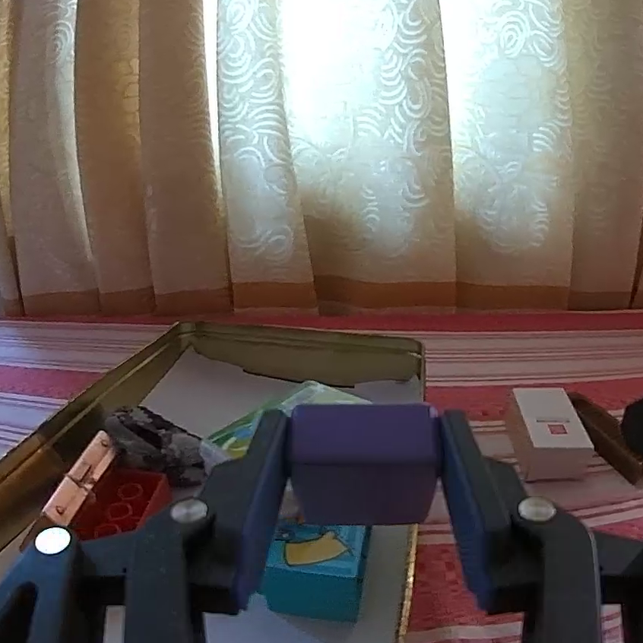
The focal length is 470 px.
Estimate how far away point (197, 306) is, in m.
0.50
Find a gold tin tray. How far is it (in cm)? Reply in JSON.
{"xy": [5, 500], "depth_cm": 16.5}
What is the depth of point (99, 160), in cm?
42.4
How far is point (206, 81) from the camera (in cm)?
41.7
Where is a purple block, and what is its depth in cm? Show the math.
Pixel: (365, 466)
Endpoints: (290, 465), (438, 464)
Apparent size = √((438 - 290)² + (465 - 464)²) = 148 px
Physical size ≈ 3.5 cm
Distance = focal length × physical size / apparent size = 470 × 3.5 / 148 = 11.1 cm
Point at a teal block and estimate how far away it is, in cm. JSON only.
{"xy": [314, 565], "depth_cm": 15.6}
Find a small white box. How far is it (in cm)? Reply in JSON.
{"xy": [550, 441], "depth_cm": 25.3}
